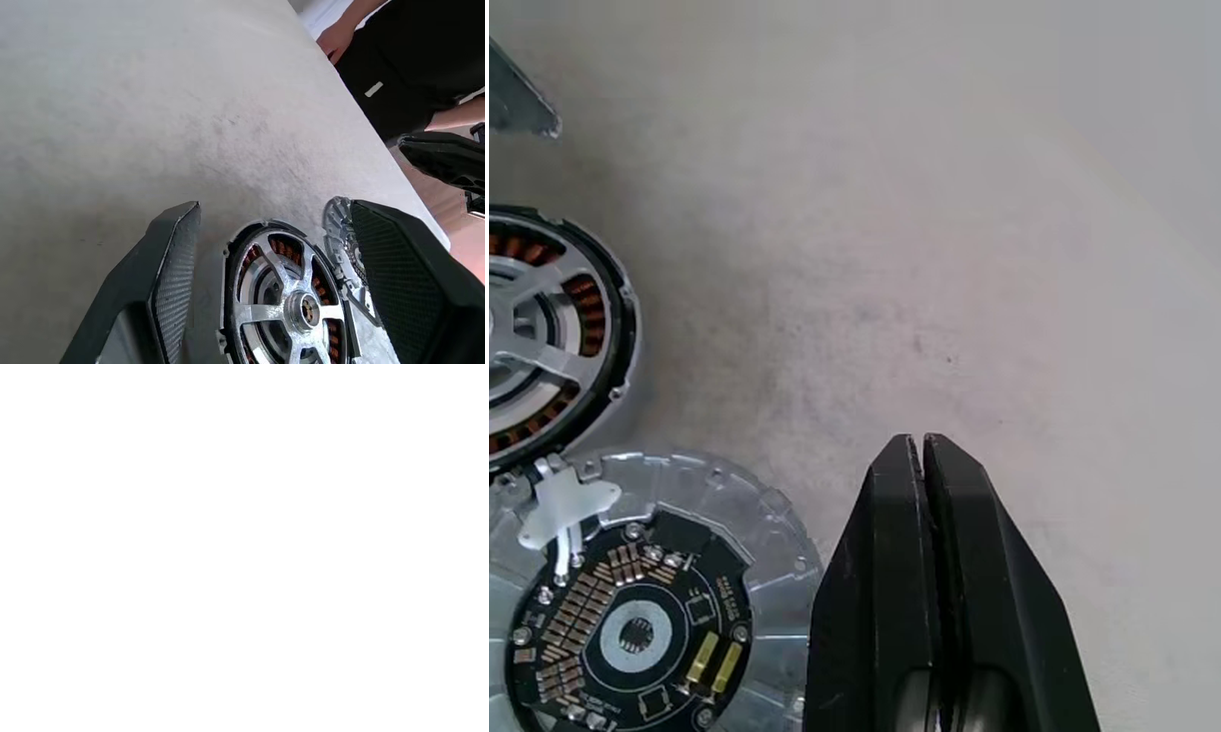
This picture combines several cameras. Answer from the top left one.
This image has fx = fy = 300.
- Which one is more in the foreground, the surface at (171, 52) or the spoked rotor at (295, 302)?
- the spoked rotor at (295, 302)
- When you look at this picture and think about how far things are from the camera, which would you say is nearer, the surface at (154, 313) or the surface at (331, 181)?
- the surface at (154, 313)
- Of the two, the surface at (62, 130) and the surface at (250, 213), which is closest to the camera?
- the surface at (62, 130)
- Estimate how far from the lens the surface at (163, 244) is.
- 0.07 m
- What's the straight distance from the surface at (171, 52) over to the spoked rotor at (295, 302)?
- 0.19 m
